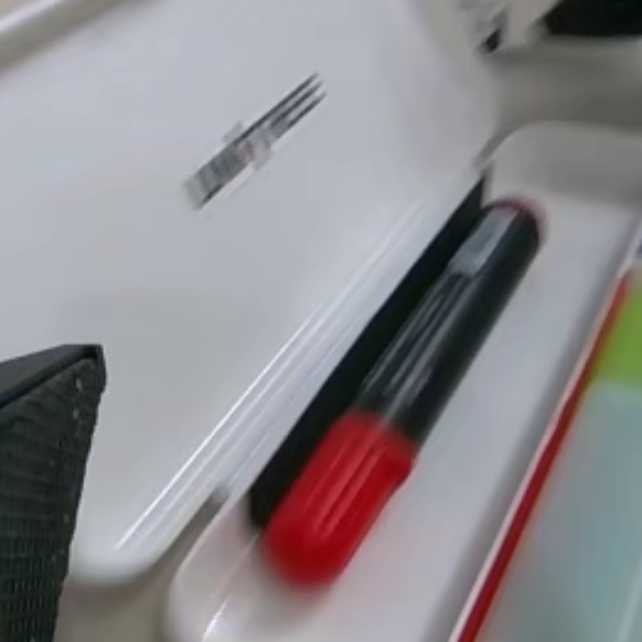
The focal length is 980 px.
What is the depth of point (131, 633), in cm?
18.2
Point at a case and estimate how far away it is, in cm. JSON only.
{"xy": [190, 163], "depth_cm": 20.4}
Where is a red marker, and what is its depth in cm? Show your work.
Position in the image: (365, 453)
Endpoints: (374, 369), (438, 414)
Apparent size = sqrt((438 - 374)^2 + (414 - 369)^2) = 78 px
Real size ≈ 1.7 cm
Distance from the camera = focal length * real size / apparent size = 980 * 1.7 / 78 = 21.4 cm
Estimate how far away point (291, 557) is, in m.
0.186
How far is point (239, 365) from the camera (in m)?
0.216
